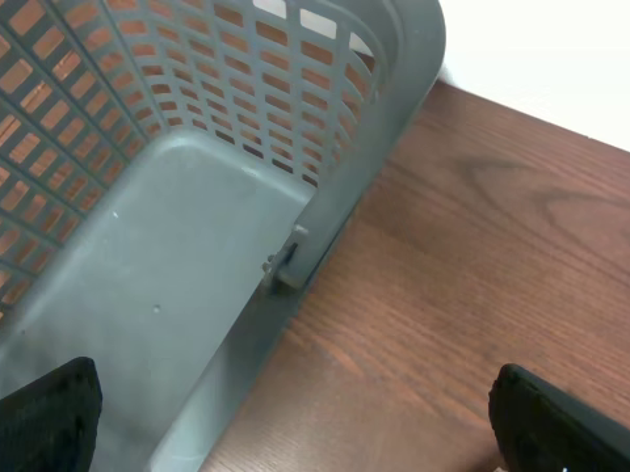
Quick one: depth of the point at (x=340, y=379)?
Options: 741 mm | 408 mm
-> 408 mm
How far into the scene is the point at (x=97, y=22), counting from the camera?
Options: 333 mm | 1372 mm | 676 mm
-> 333 mm
Depth-wise, which is further back, the point at (x=626, y=442) or the point at (x=36, y=308)?
Options: the point at (x=36, y=308) | the point at (x=626, y=442)
-> the point at (x=36, y=308)
camera to the point at (x=467, y=206) distance pls
Options: 242 mm | 902 mm | 467 mm
-> 467 mm
distance camera the point at (x=142, y=205)
Options: 449 mm | 820 mm
-> 449 mm
What's the range from the camera to the point at (x=248, y=193)?
Options: 453 mm | 320 mm | 643 mm
-> 453 mm
